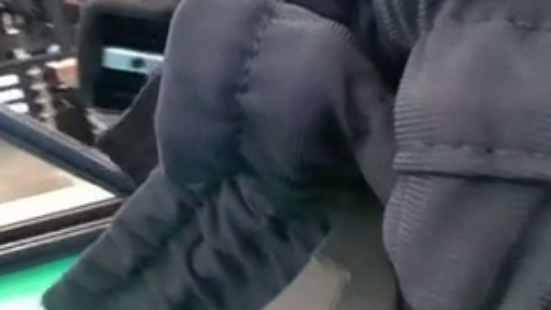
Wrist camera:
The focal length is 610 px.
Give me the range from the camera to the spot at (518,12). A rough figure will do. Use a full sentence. The spot at (518,12) appears at a camera distance of 3 in.
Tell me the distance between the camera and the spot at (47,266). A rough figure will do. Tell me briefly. The spot at (47,266) sits 20 in from the camera.
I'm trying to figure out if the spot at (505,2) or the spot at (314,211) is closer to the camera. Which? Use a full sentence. Of the spot at (505,2) and the spot at (314,211), the lower depth value goes to the spot at (505,2).
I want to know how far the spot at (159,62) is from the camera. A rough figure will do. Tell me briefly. The depth of the spot at (159,62) is 11 in.
